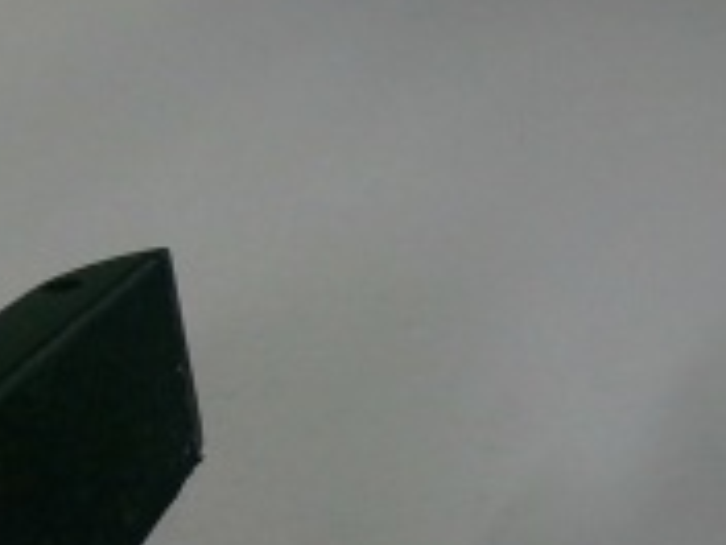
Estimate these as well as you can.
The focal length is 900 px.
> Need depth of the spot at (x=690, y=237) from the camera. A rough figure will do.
182 mm
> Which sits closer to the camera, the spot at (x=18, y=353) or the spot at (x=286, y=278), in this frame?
the spot at (x=18, y=353)
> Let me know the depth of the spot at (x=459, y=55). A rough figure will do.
228 mm
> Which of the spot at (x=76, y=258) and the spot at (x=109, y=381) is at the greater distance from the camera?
the spot at (x=76, y=258)
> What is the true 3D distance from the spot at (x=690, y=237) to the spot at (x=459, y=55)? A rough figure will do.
79 mm
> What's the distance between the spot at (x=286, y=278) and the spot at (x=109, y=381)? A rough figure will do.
104 mm
